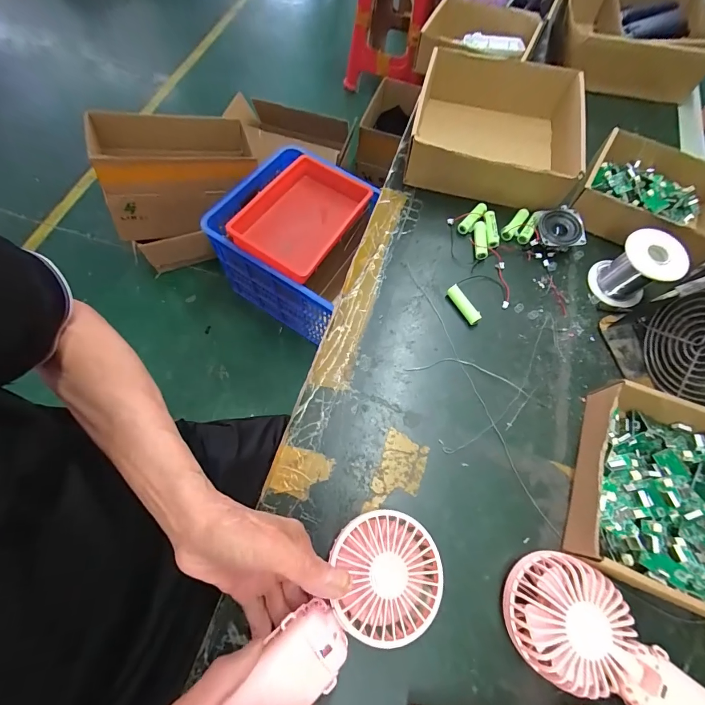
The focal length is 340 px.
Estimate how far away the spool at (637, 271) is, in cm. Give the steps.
Endpoints: (591, 293), (680, 242)
Real span ~ 11.8 cm
Span in the image = sqrt((680 - 591)**2 + (293 - 242)**2) = 103 px
Depth = focal length * real span / span in the image = 340 * 11.8 / 103 = 39.0 cm
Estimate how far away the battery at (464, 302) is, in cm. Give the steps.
Endpoints: (449, 287), (477, 323)
Real span ~ 5.3 cm
Span in the image = sqrt((477 - 449)**2 + (323 - 287)**2) = 46 px
Depth = focal length * real span / span in the image = 340 * 5.3 / 46 = 39.2 cm
